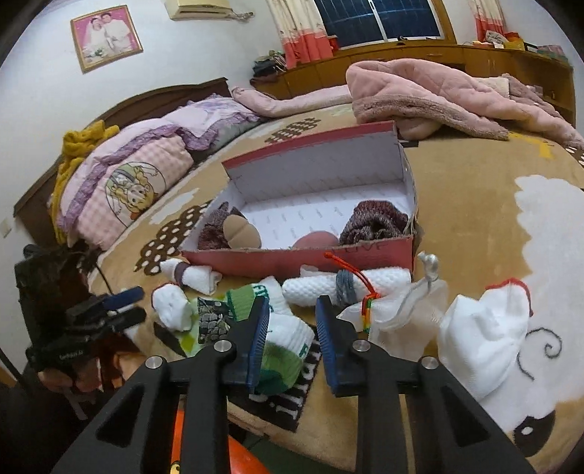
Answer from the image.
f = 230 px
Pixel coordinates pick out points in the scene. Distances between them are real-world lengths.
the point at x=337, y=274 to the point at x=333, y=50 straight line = 278.9 centimeters
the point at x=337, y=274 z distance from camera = 17.6 centimeters
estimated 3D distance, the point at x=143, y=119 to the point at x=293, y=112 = 111.3 centimeters
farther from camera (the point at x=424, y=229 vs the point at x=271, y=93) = The point at x=271, y=93
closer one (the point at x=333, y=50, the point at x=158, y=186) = The point at x=158, y=186
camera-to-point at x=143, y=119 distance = 124.8 centimeters
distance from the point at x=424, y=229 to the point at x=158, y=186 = 92.4 centimeters
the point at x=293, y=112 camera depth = 109.3 centimeters
